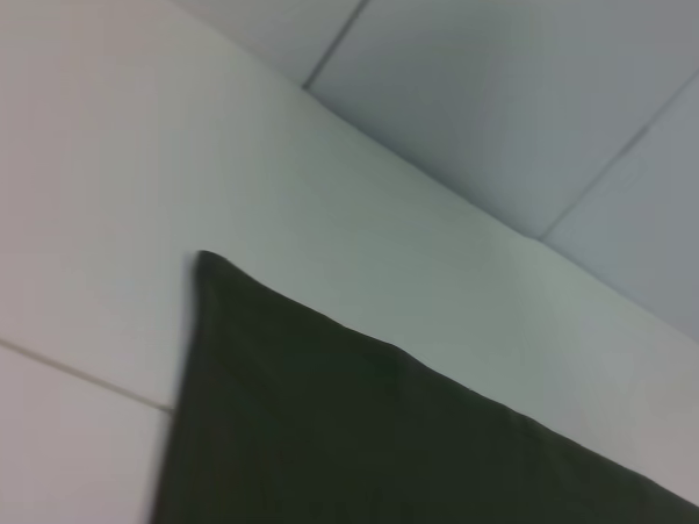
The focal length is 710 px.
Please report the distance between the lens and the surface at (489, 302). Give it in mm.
641 millimeters

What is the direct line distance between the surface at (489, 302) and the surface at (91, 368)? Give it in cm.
42.1 centimeters

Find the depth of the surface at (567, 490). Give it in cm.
44.9 centimeters

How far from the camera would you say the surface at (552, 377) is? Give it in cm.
59.3 centimeters

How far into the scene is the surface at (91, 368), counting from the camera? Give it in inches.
11.4 inches

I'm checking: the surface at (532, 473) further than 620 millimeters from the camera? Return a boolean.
False

